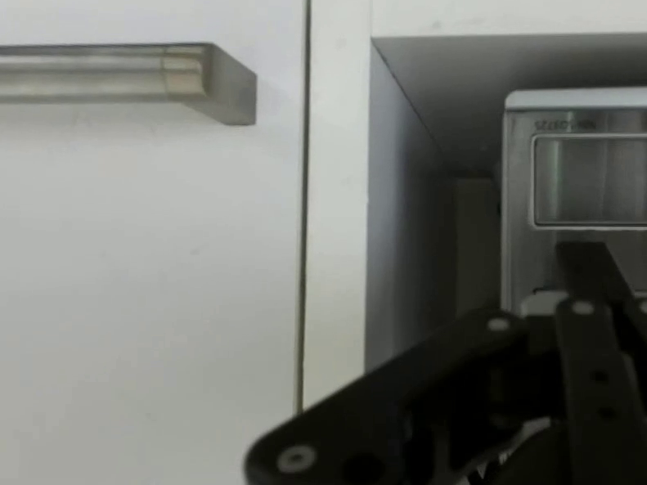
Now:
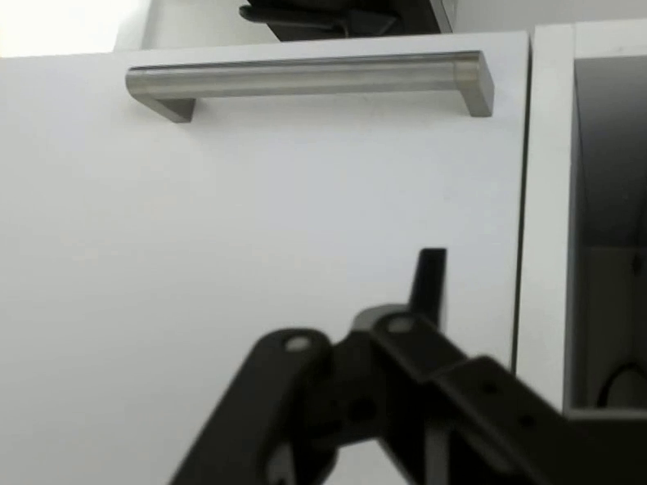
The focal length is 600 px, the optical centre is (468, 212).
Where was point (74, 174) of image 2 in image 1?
out of view
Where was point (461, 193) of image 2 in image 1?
[216, 242]
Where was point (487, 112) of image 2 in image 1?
[248, 119]
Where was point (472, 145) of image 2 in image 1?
[228, 169]
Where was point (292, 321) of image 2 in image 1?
out of view
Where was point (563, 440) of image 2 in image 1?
on the gripper
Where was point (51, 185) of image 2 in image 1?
out of view
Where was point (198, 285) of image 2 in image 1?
out of view
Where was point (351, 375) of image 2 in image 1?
on the gripper
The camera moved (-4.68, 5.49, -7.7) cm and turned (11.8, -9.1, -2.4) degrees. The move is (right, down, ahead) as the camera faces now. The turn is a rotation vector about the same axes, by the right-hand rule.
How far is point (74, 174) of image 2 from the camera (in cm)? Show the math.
Match in image 1: out of view, so can't triangulate
Depth by eye ≈ 31.0 cm
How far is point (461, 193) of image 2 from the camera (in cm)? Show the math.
Match in image 1: (216, 242)
Lens distortion: small
With the camera's turn undone = (216, 242) rotated by (-11.8, 9.1, 2.4) degrees = (313, 356)
Parallax in y = 356 - 193 = 163 px
Pixels from centre = 356 - 212 = 144 px
Depth = (focal length · move down - pixels from centre · move ahead) / parallax = (600 · 5.49 - 144 · (-7.7)) / 163 = (3294 - (-1108.8)) / 163 = 4402.8 / 163 = 27.0 cm
